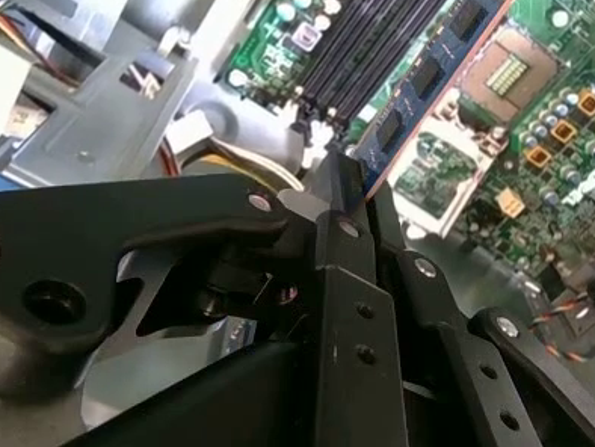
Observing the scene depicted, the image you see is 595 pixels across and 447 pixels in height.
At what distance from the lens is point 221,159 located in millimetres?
331

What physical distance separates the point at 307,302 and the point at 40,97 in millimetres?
150

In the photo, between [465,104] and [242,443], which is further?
[465,104]

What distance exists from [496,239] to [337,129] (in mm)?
123

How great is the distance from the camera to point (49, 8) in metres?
0.246

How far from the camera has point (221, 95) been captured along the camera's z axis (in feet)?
1.048

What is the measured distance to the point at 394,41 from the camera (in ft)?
0.938

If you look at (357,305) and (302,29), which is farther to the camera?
(302,29)

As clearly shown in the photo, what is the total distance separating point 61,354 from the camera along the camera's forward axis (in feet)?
0.223

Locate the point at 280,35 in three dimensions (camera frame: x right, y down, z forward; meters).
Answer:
(-0.008, -0.092, 0.291)

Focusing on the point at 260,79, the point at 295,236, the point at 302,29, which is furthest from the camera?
the point at 260,79

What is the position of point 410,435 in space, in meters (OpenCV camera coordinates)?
(0.015, 0.029, 0.082)

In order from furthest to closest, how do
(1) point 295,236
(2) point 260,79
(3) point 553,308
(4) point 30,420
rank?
(3) point 553,308
(2) point 260,79
(1) point 295,236
(4) point 30,420

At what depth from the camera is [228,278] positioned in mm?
110

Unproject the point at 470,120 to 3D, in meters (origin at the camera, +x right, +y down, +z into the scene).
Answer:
(0.092, -0.055, 0.312)

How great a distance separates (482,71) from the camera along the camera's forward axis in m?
0.295

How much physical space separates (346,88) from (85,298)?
0.799 feet

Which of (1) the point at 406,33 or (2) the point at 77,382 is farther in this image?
(1) the point at 406,33

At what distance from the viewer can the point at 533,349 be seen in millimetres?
111

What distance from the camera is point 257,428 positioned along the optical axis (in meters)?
0.073

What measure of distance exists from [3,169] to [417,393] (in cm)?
13.6

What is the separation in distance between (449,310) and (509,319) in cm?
1.7

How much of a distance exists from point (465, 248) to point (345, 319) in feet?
0.949
